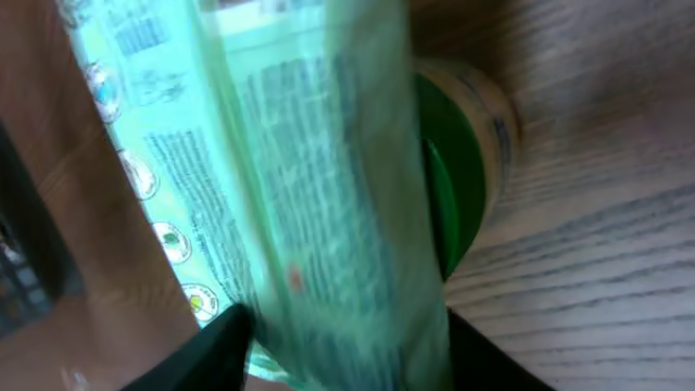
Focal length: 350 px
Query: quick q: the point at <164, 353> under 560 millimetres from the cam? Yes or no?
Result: Yes
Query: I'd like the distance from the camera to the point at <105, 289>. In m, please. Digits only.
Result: 0.445
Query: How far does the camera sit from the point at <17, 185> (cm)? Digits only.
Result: 46.0
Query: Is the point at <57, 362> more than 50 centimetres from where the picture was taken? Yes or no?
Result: Yes
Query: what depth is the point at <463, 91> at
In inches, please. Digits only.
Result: 4.2
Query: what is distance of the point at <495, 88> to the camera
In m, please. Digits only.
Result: 0.129
